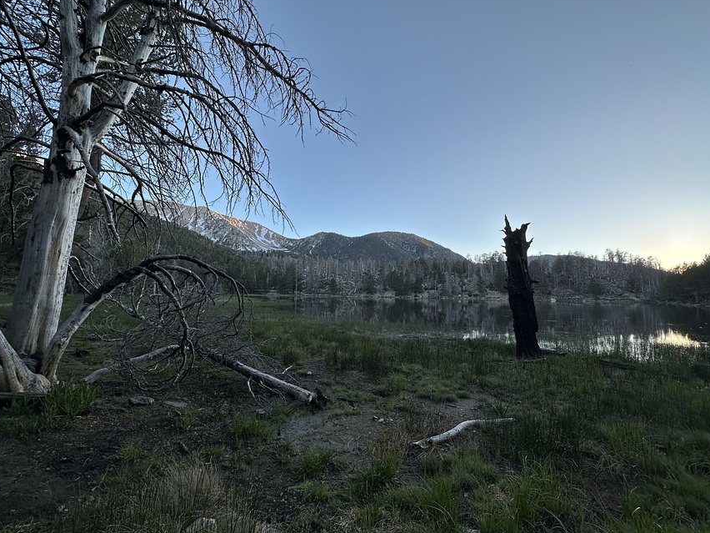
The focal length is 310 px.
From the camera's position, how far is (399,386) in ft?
22.9

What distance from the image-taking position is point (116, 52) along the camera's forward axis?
497 cm

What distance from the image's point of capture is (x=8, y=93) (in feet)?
14.7

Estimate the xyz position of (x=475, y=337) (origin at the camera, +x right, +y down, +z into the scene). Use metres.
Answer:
(6.87, 4.04, 17.66)

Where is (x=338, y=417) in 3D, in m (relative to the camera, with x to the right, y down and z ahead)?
(-0.26, 2.50, 5.20)

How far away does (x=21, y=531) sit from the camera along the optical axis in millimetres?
1989

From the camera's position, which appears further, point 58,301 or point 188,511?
point 58,301

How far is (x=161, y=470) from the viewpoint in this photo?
3.00 m

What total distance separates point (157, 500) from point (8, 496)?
1427 mm

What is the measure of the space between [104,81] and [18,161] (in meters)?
2.90

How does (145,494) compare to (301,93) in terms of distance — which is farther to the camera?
(301,93)

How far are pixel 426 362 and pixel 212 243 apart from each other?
7.25m

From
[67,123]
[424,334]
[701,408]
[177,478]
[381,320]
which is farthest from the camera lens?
[381,320]

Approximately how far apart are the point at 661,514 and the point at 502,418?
2346 mm

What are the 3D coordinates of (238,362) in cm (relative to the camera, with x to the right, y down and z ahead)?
(-229, 191, 627)

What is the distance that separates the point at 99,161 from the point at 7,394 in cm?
552

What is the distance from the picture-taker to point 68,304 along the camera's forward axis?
18116 mm

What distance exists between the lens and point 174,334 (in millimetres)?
5862

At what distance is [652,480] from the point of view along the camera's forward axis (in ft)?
11.0

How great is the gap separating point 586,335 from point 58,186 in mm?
24465

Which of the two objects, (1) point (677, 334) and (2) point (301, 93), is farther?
(1) point (677, 334)

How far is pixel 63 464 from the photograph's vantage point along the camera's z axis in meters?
3.11

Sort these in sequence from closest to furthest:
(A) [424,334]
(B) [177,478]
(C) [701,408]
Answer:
(B) [177,478], (C) [701,408], (A) [424,334]
